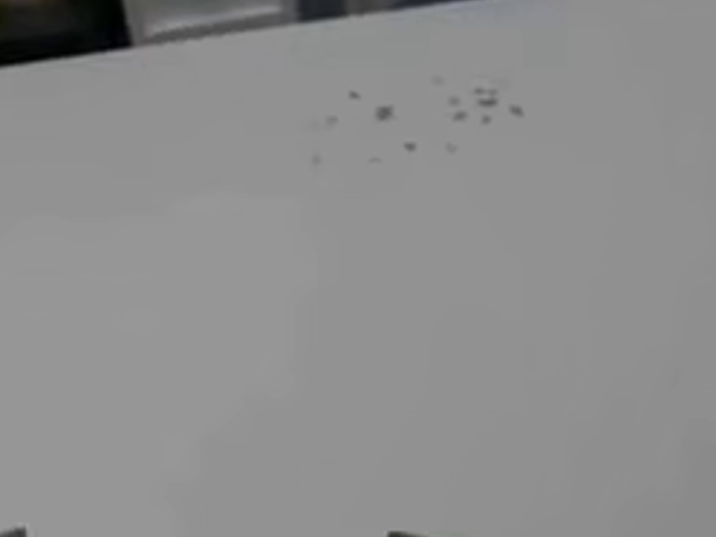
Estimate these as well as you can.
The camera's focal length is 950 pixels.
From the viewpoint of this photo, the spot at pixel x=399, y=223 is 45 cm away.
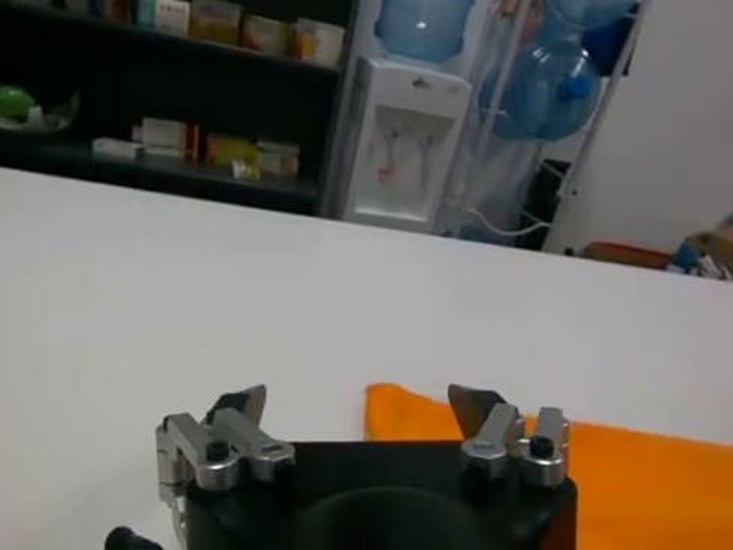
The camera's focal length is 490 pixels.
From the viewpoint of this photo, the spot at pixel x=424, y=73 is 137 cm away.
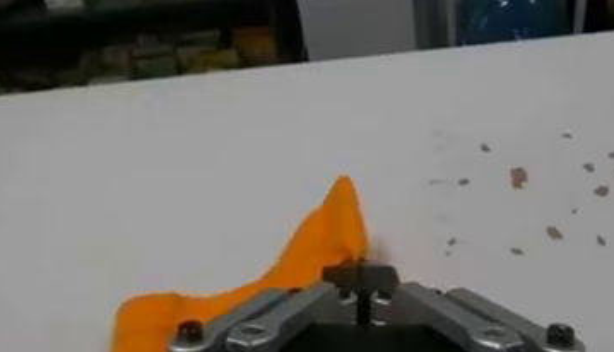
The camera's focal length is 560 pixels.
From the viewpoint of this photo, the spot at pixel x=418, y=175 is 32 cm away.
